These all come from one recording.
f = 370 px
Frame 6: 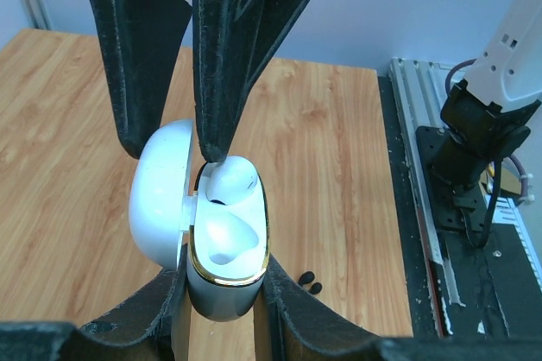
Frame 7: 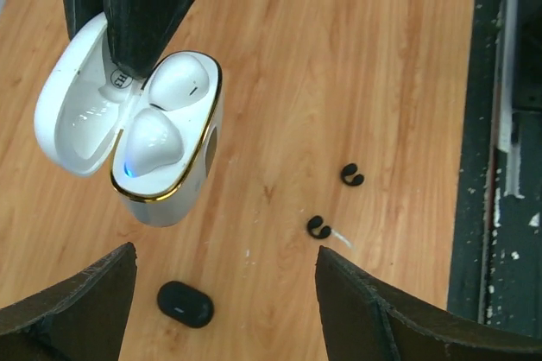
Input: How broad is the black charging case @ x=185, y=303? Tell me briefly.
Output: The width across the black charging case @ x=185, y=303 works out to 4.0 cm.
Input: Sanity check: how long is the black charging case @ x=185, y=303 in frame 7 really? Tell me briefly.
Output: At full length, the black charging case @ x=185, y=303 in frame 7 measures close to 6.7 cm.
